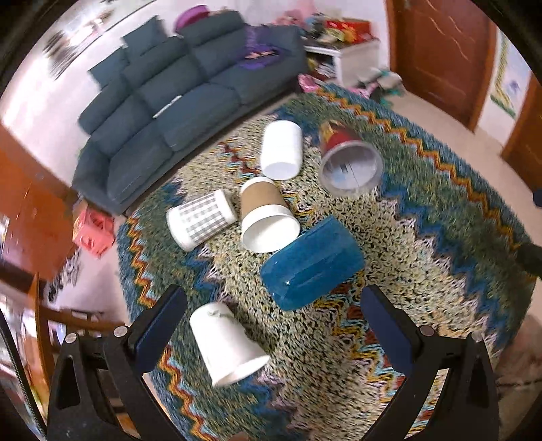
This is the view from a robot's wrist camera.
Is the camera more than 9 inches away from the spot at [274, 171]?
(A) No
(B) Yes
(B)
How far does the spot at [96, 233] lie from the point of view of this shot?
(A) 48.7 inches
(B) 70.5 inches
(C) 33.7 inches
(A)
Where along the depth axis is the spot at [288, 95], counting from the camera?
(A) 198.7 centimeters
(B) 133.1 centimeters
(B)
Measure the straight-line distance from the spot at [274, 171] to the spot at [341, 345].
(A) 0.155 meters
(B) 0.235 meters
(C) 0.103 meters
(B)
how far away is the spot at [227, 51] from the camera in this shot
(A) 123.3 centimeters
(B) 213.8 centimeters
(A)
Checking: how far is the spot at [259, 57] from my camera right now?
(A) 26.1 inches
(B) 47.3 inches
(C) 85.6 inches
(B)
